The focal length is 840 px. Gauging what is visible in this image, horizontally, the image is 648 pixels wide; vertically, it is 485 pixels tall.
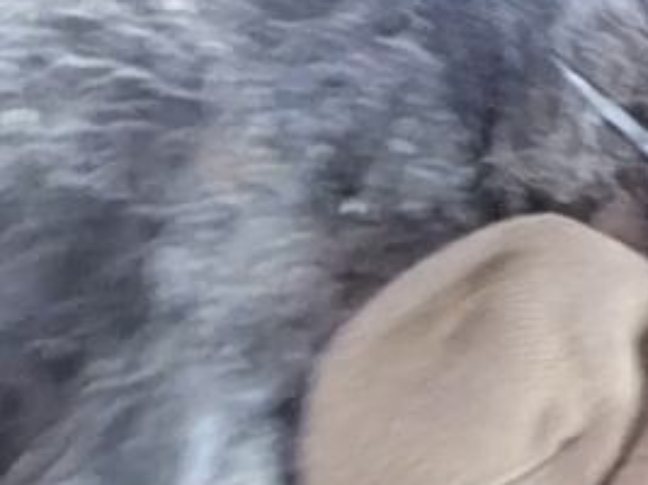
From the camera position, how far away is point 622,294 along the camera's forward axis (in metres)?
0.121

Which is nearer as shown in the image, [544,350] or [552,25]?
[544,350]

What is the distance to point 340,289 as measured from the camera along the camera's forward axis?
112mm

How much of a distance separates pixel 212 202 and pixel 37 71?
1.10 inches

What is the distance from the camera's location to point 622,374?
115 mm

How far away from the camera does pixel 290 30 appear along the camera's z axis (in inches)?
4.45

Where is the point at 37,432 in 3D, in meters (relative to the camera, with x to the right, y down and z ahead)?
(-0.034, 0.022, 0.093)

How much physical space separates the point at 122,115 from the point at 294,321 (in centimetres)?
3.5

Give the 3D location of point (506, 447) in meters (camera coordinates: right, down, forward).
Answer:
(0.024, 0.028, 0.108)

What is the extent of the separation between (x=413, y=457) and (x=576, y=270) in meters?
0.038

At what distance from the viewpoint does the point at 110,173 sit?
10.1cm

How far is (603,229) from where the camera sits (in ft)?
0.435

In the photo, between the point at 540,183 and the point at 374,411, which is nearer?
the point at 374,411

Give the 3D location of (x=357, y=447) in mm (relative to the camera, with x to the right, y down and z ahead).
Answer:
(4, 27, 106)

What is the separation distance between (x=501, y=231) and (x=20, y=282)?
68 millimetres

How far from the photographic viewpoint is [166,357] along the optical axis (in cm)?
10.1

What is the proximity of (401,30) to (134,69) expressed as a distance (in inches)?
1.58

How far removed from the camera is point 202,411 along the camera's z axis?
102 millimetres

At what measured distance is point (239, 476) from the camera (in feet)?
0.337
